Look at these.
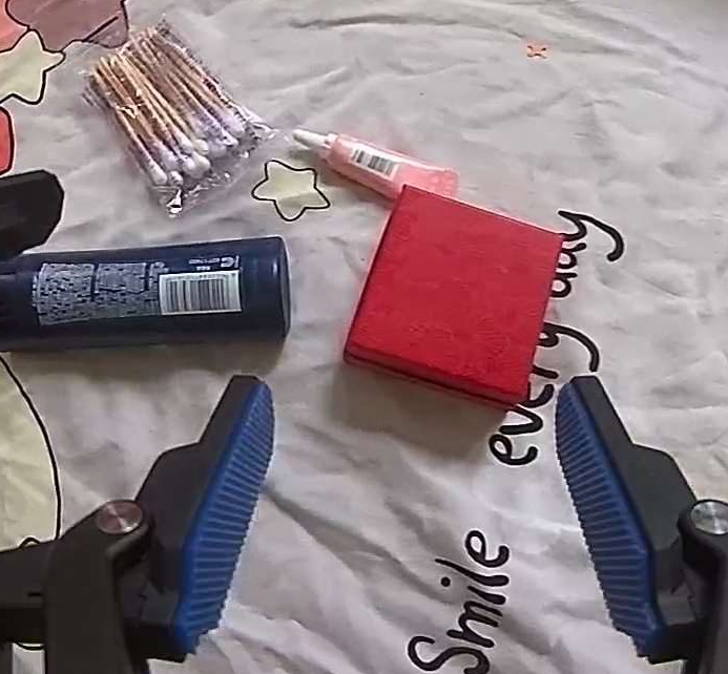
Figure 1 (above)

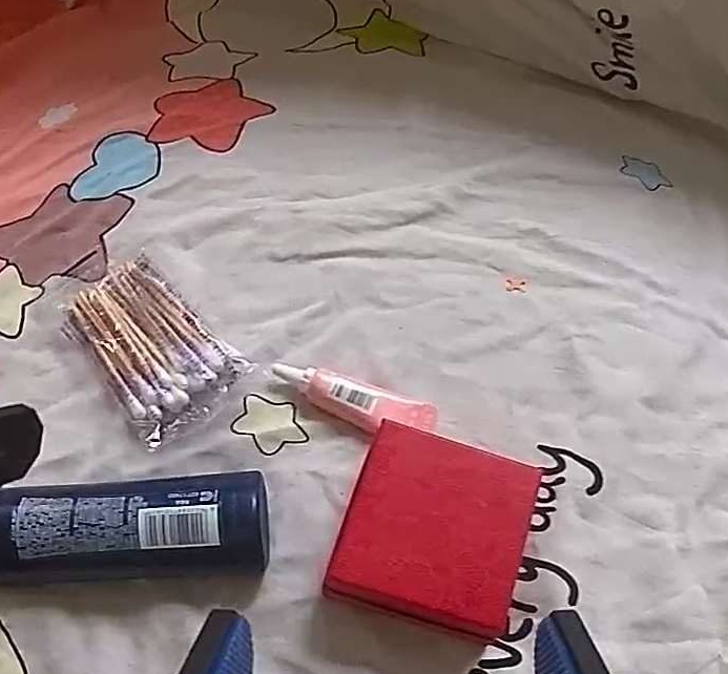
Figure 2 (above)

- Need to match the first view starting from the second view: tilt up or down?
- Down
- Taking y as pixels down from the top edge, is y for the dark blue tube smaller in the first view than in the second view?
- Yes
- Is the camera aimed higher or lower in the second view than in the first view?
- Higher
